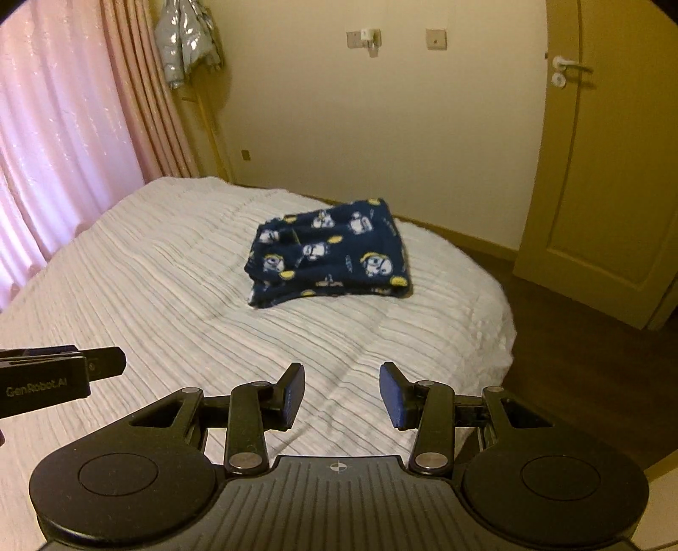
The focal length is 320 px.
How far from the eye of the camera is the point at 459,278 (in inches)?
25.40

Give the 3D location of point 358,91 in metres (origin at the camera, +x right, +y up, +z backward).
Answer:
(0.088, 0.988, -1.315)

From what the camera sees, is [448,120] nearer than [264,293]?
No

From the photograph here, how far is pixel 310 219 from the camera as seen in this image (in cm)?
70.8

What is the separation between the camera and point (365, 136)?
147.8 centimetres

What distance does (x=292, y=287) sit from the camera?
1.984 feet

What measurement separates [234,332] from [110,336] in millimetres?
378

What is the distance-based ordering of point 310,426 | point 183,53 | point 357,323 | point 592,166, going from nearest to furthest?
1. point 310,426
2. point 357,323
3. point 592,166
4. point 183,53

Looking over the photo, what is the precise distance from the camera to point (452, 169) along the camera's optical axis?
1334mm

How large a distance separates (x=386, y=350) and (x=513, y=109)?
1136 mm

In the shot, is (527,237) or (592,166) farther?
(527,237)

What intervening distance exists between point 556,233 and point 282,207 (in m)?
1.107

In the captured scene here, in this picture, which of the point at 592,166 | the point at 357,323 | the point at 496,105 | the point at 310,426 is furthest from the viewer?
the point at 496,105

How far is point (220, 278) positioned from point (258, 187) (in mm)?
1700

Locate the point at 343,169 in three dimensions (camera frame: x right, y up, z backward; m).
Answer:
(0.020, 0.705, -1.702)

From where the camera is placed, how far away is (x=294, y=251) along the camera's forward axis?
0.633 meters

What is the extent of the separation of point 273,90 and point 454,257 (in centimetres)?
154.3

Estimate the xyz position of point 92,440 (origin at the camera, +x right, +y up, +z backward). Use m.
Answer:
(-0.059, -0.035, -0.051)

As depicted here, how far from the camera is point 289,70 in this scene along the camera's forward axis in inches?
55.57

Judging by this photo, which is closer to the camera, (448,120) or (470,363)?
(470,363)

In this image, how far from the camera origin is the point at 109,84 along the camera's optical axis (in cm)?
119.6

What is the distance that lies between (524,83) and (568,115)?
22.5 centimetres

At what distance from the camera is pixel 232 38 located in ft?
4.593
